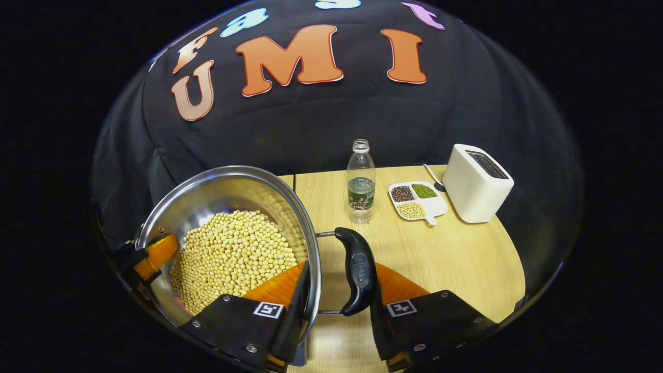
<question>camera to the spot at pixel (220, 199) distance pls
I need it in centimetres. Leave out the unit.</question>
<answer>20.5</answer>
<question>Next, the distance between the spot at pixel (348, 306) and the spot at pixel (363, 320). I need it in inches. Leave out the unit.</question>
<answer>8.5</answer>
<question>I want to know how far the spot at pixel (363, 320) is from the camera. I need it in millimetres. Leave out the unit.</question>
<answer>228</answer>
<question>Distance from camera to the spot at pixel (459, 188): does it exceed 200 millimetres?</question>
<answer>Yes.</answer>
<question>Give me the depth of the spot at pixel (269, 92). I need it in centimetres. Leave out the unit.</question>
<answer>45.0</answer>
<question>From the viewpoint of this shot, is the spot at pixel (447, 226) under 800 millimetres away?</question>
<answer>Yes.</answer>
